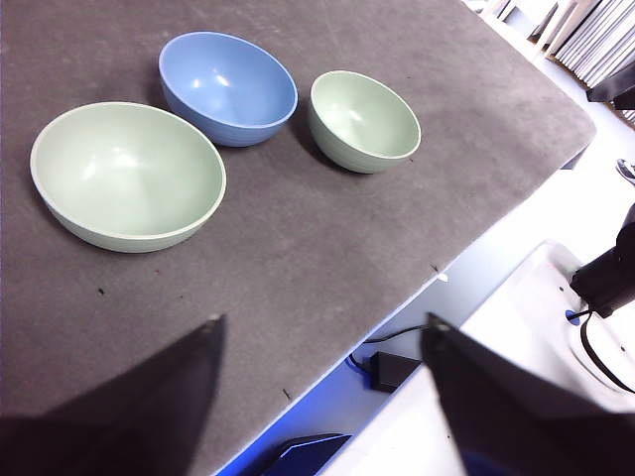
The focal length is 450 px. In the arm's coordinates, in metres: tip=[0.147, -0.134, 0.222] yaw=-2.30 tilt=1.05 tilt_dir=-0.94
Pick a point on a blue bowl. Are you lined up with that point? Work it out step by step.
Blue bowl: pixel (227, 87)
Spot straight below the gripper: (209, 470)
Offset right in the image ≈ -0.041 m (measured in the arm's xy plane; from this camera angle, the point appears right of the landing spot)
Offset up in the image ≈ 0.385 m
Image right, in the arm's axes = (cos(yaw), sin(yaw)) = (cos(-2.30), sin(-2.30)) = (-0.666, -0.746)
Image up, in the arm's axes = (-sin(yaw), cos(yaw)) = (0.746, -0.666)
Move = offset right × image right + offset up × image up = -0.041 × (-0.666, -0.746) + 0.385 × (0.746, -0.666) = (0.315, -0.226) m
Target = tip + move = (0.147, -0.134) + (0.315, -0.226) = (0.462, -0.360) m
Length of the move = √(0.315² + (-0.226)²) = 0.388 m
Lined up (within 0.02 m)? 0.388 ≥ 0.02, so no
